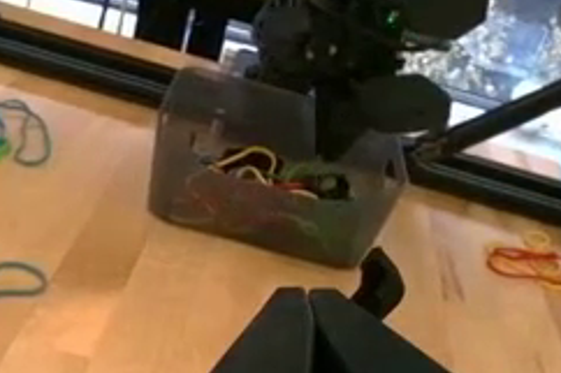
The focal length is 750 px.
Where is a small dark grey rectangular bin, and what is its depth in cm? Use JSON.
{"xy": [223, 112], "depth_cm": 67.3}
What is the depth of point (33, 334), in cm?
44.8
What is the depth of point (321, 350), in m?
0.086
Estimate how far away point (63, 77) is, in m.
0.760
